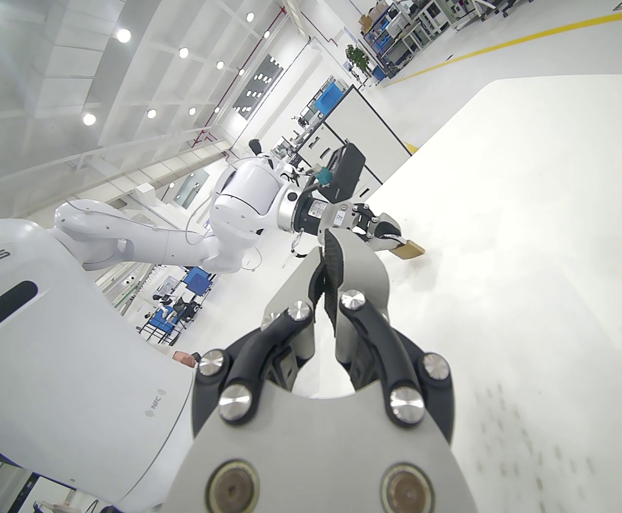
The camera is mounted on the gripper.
- Euclidean distance the point at [147, 282] to the point at [458, 64] (metres): 6.41
- the point at [458, 64] depth estimate (metres): 2.90
- the point at [408, 195] range from camera (metres): 0.51
- camera-to-point at [167, 85] distance (metres): 4.06
- the point at [147, 282] depth estimate (metres): 4.58
- viewer distance to the point at [78, 229] (metres): 0.39
- farthest of the point at [119, 101] and the point at [228, 143]: point at [228, 143]
